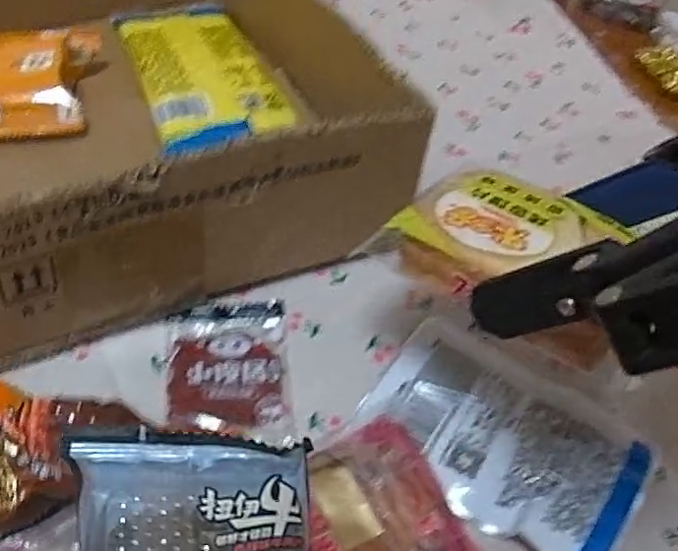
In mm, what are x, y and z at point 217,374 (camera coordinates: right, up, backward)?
(-45, -37, -268)

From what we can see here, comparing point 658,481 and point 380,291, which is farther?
point 380,291

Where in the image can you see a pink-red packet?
(401, 537)

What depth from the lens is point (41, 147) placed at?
32.3 centimetres

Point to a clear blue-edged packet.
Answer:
(529, 473)

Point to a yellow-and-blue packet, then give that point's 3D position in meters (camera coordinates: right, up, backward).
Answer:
[205,80], at (-0.062, 0.098, -0.350)

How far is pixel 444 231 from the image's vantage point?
9.02 inches

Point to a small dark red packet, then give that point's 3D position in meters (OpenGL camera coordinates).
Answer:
(229,375), at (-0.040, -0.037, -0.268)

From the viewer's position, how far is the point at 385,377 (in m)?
0.287

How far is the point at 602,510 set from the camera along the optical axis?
25.2cm

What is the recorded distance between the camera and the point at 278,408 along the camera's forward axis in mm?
264

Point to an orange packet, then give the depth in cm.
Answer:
[18, 90], 31.5 cm

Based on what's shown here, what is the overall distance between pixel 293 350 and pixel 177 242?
0.065 metres

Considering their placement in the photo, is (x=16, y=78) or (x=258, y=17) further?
(x=258, y=17)

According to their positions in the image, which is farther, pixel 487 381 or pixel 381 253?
pixel 381 253

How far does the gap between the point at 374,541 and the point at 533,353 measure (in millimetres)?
127

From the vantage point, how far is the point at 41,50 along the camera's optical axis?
33.6 centimetres

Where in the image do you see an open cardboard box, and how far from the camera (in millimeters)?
[106, 242], 242 millimeters

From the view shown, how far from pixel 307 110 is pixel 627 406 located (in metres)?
0.209

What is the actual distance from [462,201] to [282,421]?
102 mm

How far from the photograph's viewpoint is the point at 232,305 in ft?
0.967

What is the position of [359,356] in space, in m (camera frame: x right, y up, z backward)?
(0.008, -0.032, -0.293)

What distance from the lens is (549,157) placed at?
0.409 meters
